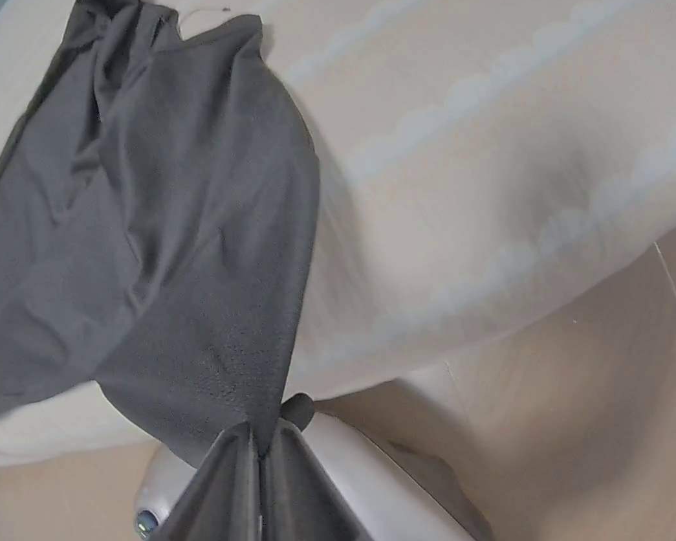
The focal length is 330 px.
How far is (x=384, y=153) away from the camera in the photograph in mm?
156

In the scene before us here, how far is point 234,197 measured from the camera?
16.1cm

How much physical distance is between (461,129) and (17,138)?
47.9cm

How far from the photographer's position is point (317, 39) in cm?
17.3

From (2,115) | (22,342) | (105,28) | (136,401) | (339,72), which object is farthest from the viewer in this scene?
(2,115)

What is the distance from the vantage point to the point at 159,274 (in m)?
0.165

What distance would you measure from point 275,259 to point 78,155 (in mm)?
218

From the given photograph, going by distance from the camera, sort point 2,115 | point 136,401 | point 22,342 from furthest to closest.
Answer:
point 2,115, point 22,342, point 136,401

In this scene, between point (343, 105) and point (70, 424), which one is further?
point (70, 424)

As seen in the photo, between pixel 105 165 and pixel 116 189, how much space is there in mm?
28

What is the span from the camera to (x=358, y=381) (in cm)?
17.1

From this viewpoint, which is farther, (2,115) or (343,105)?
(2,115)

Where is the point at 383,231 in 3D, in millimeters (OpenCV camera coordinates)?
(21, -17, 152)

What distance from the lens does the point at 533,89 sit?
0.455 ft

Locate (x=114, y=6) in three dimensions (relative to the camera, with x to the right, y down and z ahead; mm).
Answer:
(-203, -263, 219)

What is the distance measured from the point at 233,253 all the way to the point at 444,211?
0.097m

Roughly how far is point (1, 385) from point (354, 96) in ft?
1.280

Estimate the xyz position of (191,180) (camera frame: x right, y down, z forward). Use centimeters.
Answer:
(-8.1, -5.1, 17.0)

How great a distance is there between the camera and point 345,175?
0.524ft

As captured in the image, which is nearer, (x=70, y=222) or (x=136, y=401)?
(x=136, y=401)

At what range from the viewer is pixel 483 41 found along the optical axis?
0.481 ft

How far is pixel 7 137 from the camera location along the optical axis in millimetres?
295

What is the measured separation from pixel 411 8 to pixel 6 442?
1.814 feet
